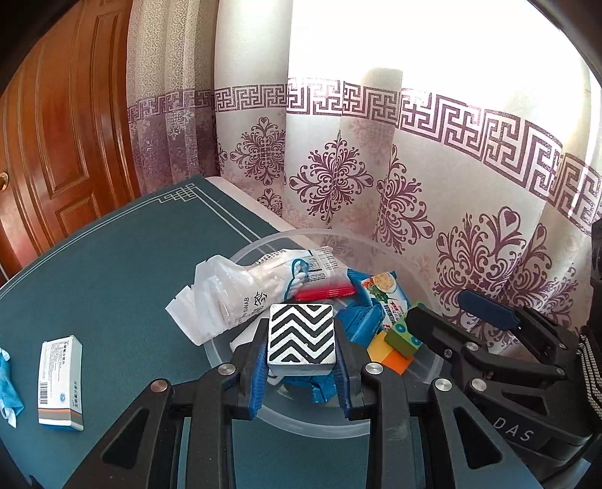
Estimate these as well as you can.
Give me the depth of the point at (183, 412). 6.3 cm.
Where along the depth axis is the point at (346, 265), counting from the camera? 29.5 cm.
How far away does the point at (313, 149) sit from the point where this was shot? 26.7 cm.
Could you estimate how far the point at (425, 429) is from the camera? 5.7 cm.
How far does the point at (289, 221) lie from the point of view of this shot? 35.0 cm.
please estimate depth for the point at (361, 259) 28.5 cm.
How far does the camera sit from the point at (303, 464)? 12.6 cm.
